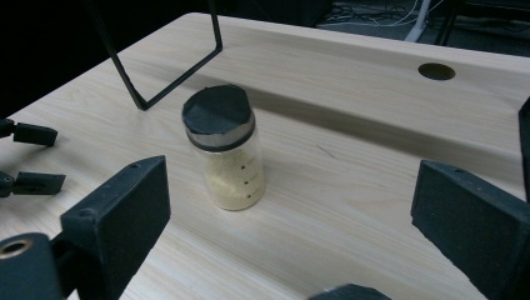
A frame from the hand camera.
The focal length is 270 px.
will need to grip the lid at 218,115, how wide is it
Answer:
48 mm
